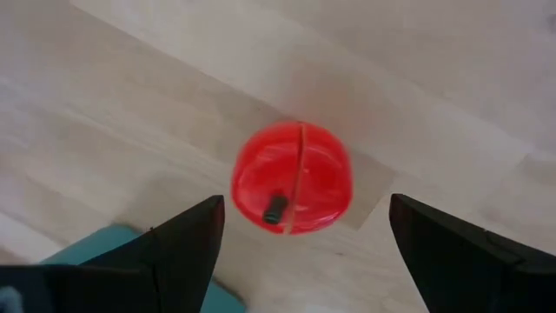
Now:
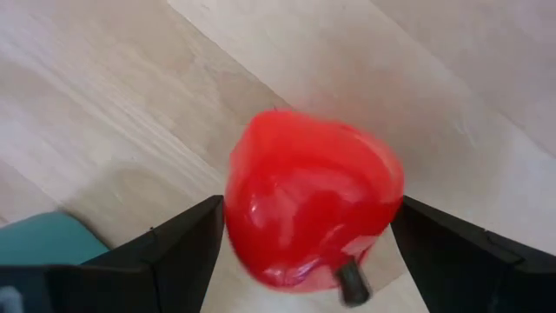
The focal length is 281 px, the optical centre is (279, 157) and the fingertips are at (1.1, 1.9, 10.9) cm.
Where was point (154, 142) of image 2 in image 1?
[178, 153]
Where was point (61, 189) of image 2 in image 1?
[112, 207]
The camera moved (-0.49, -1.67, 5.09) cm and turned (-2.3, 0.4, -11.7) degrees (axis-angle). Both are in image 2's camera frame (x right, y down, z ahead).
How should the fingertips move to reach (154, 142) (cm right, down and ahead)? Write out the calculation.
Match in image 1: (178, 153)
Lens distortion: small
Without the rotation = (178, 153) rotated by (2.3, -0.4, 11.7) degrees = (180, 121)
Parallax in x = 180 − 154 = 26 px
Pixels from centre = 180 − 279 = -99 px
Depth = (focal length × move right − pixels from centre × move ahead) ÷ parallax = (281 × (-0.49) − (-99) × 5.09) ÷ 26 = (-137.69 − (-503.91)) ÷ 26 = 366.22 ÷ 26 = 14.1 cm
Right of the camera = (x − centre x) × depth ÷ focal length = (154 − 279) × 14.1 ÷ 281 = -6.3 cm
Down from the camera = (y − centre y) × depth ÷ focal length = (142 − 157) × 14.1 ÷ 281 = -0.8 cm
Offset = (right, down, depth) − fingertips = (-6.3, -0.8, 14.1) − (1.1, 1.9, 10.9) = (-7.4, -2.7, 3.2) cm
Would the fingertips close on that exact spot? no
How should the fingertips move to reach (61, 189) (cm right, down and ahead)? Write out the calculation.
Match in image 1: (112, 207)
Lens distortion: small
Without the rotation = (112, 207) rotated by (2.3, -0.4, 11.7) degrees = (104, 161)
Parallax in x = 104 − 61 = 43 px
Pixels from centre = 104 − 279 = -175 px
Depth = (focal length × move right − pixels from centre × move ahead) ÷ parallax = (281 × (-0.49) − (-175) × 5.09) ÷ 43 = (-137.69 − (-890.75)) ÷ 43 = 753.06 ÷ 43 = 17.5 cm
Right of the camera ≈ -13.8 cm
Down from the camera ≈ 2.1 cm
Offset = (right, down, depth) − fingertips = (-13.8, 2.1, 17.5) − (1.1, 1.9, 10.9) = (-14.9, 0.2, 6.6) cm
Would the fingertips close on that exact spot? no
